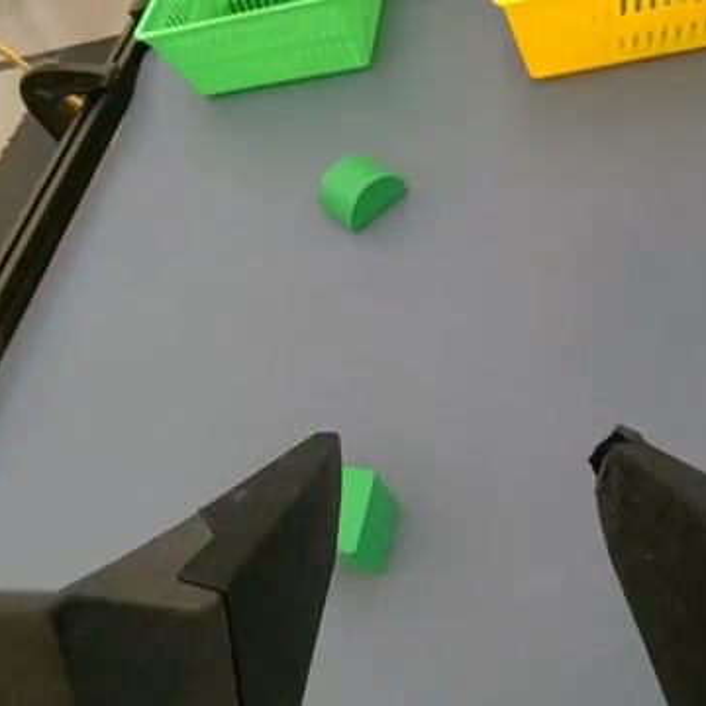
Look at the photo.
Hey, how wide's the green half-round block located at <361, 187>?
(A) 4 cm
(B) 7 cm
Answer: A
